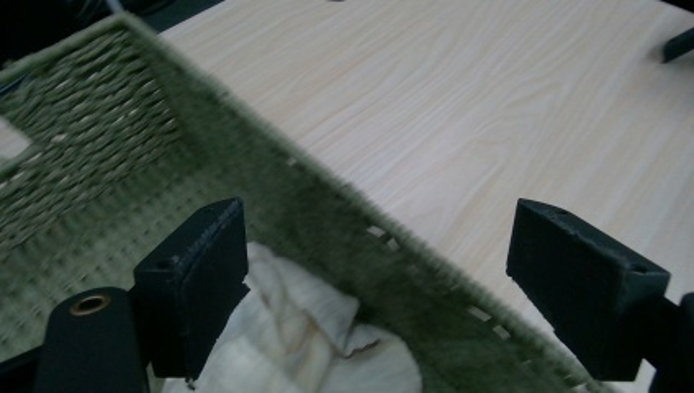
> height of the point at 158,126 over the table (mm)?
34 mm.
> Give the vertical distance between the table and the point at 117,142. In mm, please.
38 mm.
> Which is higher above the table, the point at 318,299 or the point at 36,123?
The point at 36,123.
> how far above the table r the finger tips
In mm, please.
148 mm.
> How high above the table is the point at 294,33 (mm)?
0 mm.
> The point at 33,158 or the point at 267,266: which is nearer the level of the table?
The point at 267,266.
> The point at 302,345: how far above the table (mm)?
25 mm.
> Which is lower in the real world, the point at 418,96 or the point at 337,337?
The point at 418,96.
